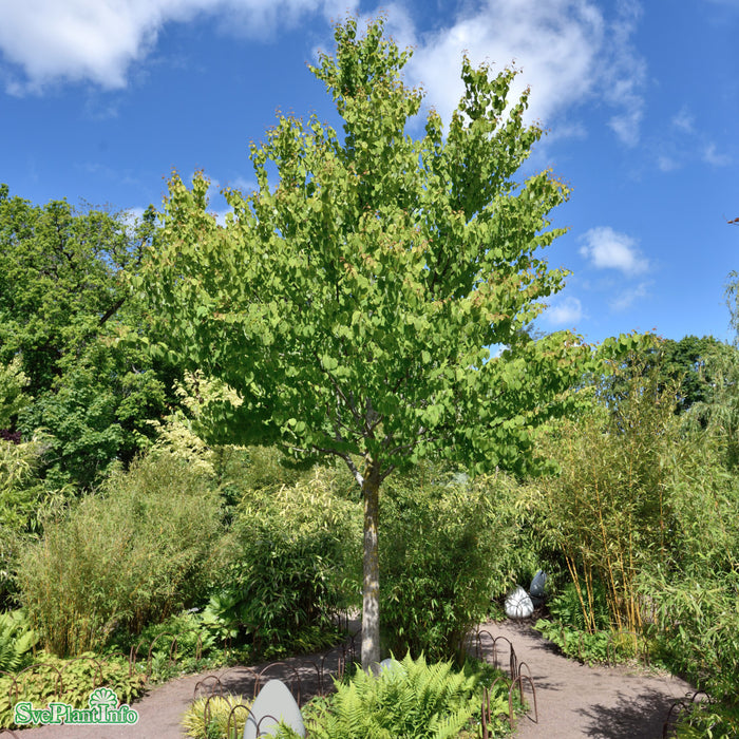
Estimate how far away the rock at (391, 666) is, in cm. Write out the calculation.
Opposite edges: (378, 665), (401, 665)
Real span ≈ 23.3 cm
Apparent span = 401 - 378 = 23 px
Focal length ≈ 550 px
Distance = focal length * real span / apparent span = 550 * 23.3 / 23 = 557.2 cm
